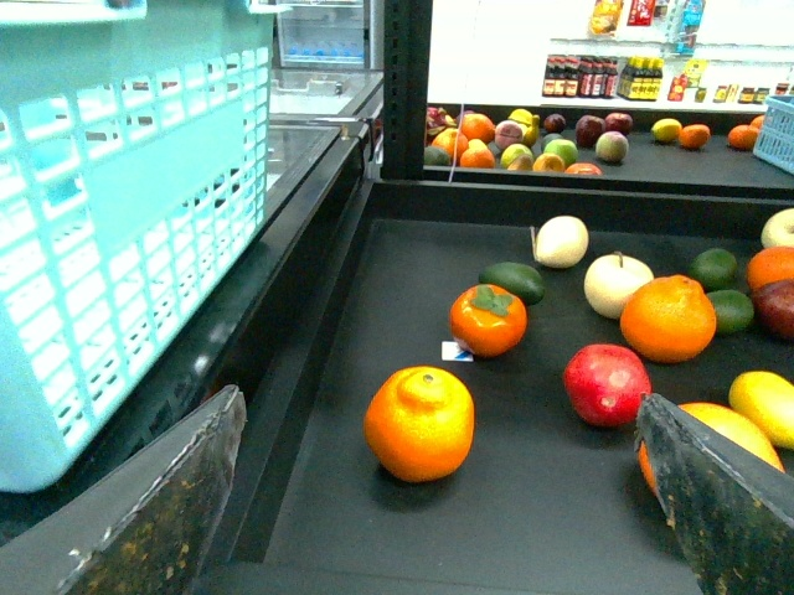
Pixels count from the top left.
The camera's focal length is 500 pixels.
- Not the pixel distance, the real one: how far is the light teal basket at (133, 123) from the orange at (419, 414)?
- roughly 29.2 cm
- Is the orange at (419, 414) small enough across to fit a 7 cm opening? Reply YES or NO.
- NO
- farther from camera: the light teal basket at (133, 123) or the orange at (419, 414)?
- the orange
